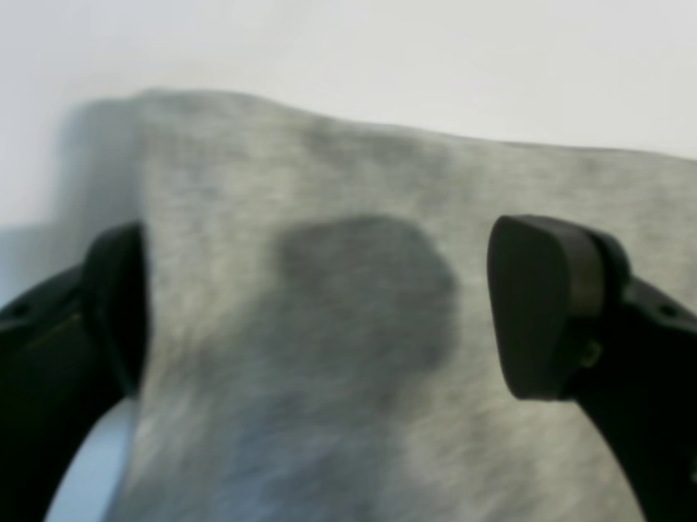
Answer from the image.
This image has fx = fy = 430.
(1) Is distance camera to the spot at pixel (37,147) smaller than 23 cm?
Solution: Yes
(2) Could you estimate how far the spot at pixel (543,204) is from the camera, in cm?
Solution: Depth: 13.8 cm.
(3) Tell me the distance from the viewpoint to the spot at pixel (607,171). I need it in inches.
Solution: Maybe 5.7 in.
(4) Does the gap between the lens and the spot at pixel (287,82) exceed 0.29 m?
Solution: No
